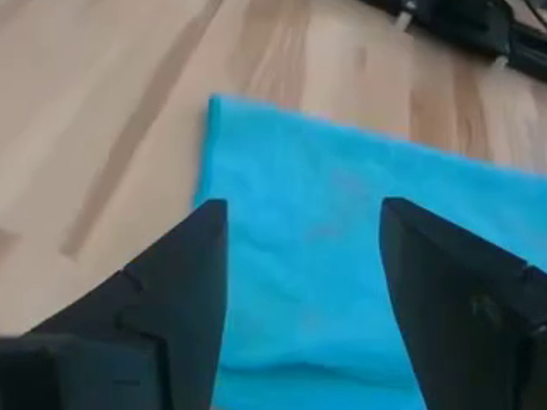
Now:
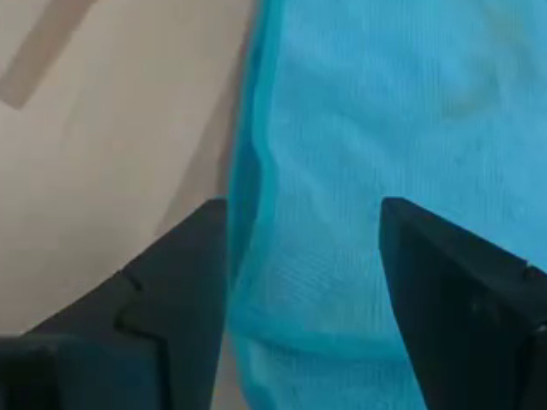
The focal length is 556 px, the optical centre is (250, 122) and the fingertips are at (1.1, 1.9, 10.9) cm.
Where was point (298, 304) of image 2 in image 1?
[232, 346]
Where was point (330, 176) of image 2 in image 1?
[245, 278]
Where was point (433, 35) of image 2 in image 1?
[302, 194]
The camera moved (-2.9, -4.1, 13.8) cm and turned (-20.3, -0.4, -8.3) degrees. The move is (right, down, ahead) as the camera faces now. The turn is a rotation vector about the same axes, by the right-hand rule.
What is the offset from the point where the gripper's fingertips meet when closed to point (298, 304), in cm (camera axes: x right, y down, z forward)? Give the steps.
Match in image 1: (232, 346)
Lens distortion: small
Without the rotation = (232, 346) rotated by (20.3, 0.4, 8.3) degrees = (221, 134)
Disparity in y = 134 − 304 = -170 px
Pixels from centre = 134 − 122 = 12 px
Depth = (focal length × move down − pixels from centre × move ahead) / disparity = (556 × (-4.1) − 12 × 13.8) / (-170) = (-2279.6 − 165.6) / (-170) = -2445.2 / (-170) = 14.4 cm
Right of the camera = (x − centre x) × depth / focal length = (298 − 250) × 14.4 / 556 = 1.2 cm
Down from the camera = (y − centre y) × depth / focal length = (304 − 122) × 14.4 / 556 = 4.7 cm
Offset = (right, down, depth) − fingertips = (1.2, 4.7, 14.4) − (1.1, 1.9, 10.9) = (0.1, 2.8, 3.5) cm
If I closed now, would that point be between the fingertips? no
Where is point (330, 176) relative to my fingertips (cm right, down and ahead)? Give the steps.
Match in image 1: (245, 278)
Lens distortion: small
Without the rotation = (245, 278) rotated by (20.3, 0.4, 8.3) degrees = (241, 76)
Disparity in y = 76 − 176 = -100 px
Pixels from centre = 76 − 122 = -46 px
Depth = (focal length × move down − pixels from centre × move ahead) / disparity = (556 × (-4.1) − (-46) × 13.8) / (-100) = (-2279.6 − (-634.8)) / (-100) = -1644.8 / (-100) = 16.4 cm
Right of the camera = (x − centre x) × depth / focal length = (330 − 250) × 16.4 / 556 = 2.4 cm
Down from the camera = (y − centre y) × depth / focal length = (176 − 122) × 16.4 / 556 = 1.6 cm
Offset = (right, down, depth) − fingertips = (2.4, 1.6, 16.4) − (1.1, 1.9, 10.9) = (1.3, -0.3, 5.5) cm
If I closed now, would that point be between the fingertips? no
